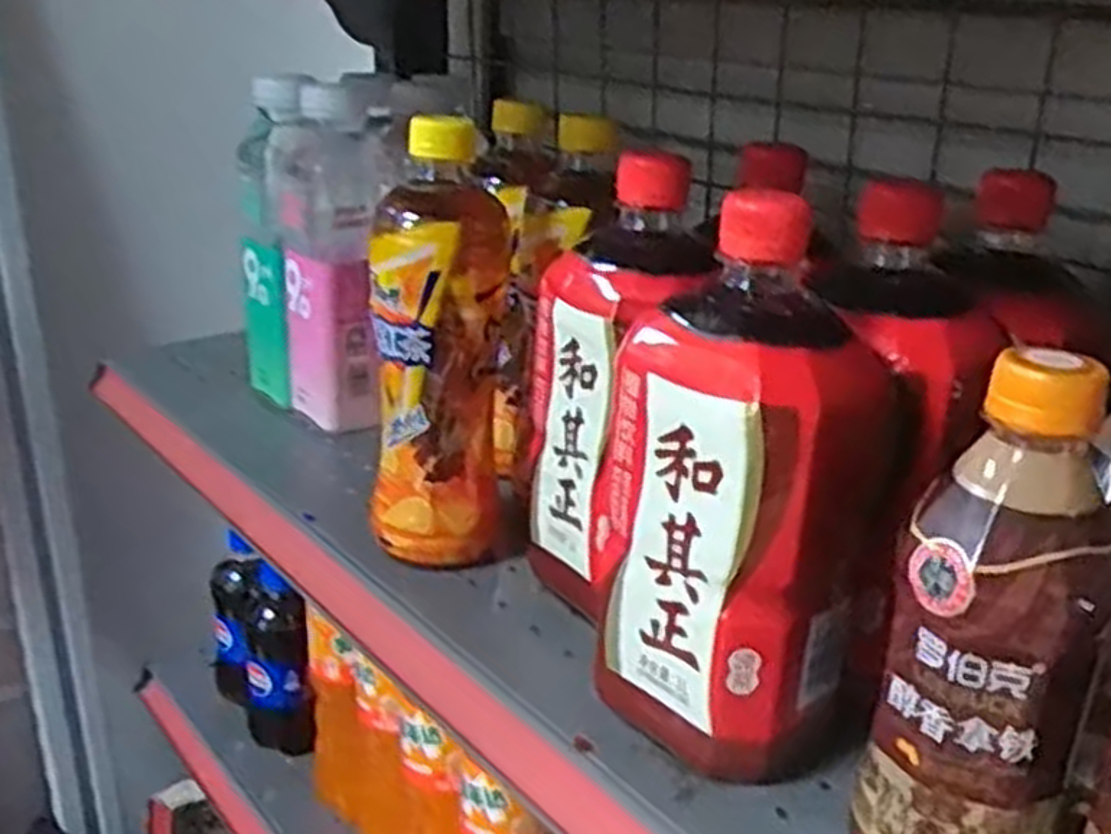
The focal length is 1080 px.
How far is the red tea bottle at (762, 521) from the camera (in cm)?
40.6
